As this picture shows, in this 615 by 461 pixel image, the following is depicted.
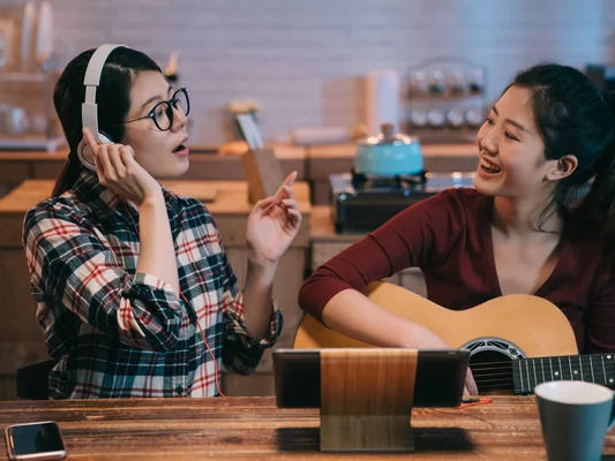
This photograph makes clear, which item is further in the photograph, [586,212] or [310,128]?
[310,128]

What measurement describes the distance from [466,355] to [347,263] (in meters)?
0.70

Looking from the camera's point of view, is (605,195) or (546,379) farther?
(605,195)

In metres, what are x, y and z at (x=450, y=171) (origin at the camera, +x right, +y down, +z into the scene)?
(0.69, -0.29, 4.57)

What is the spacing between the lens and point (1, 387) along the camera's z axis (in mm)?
3479

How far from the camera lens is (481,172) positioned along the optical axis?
2043mm

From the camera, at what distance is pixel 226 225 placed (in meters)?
3.33

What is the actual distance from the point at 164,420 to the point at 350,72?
4062mm

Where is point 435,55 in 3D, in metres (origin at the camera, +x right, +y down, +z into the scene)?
(0.73, -1.00, 5.40)

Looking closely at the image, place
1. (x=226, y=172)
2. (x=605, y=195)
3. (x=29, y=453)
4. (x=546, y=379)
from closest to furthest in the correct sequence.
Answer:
(x=29, y=453)
(x=546, y=379)
(x=605, y=195)
(x=226, y=172)

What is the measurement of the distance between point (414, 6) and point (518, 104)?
346cm

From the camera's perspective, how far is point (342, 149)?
4.88 m

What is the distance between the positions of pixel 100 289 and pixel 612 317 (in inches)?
43.8

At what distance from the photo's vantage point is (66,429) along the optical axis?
1.48m

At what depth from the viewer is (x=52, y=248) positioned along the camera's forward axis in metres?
1.77

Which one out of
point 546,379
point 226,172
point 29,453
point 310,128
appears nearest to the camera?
point 29,453

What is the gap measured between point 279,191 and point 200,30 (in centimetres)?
353

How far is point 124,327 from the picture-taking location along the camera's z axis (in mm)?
1707

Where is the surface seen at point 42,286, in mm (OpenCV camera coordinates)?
(-509, 107, 1819)

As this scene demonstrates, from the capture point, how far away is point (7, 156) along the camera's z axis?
4.63 meters

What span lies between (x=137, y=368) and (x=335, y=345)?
41 centimetres

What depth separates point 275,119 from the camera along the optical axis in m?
5.40
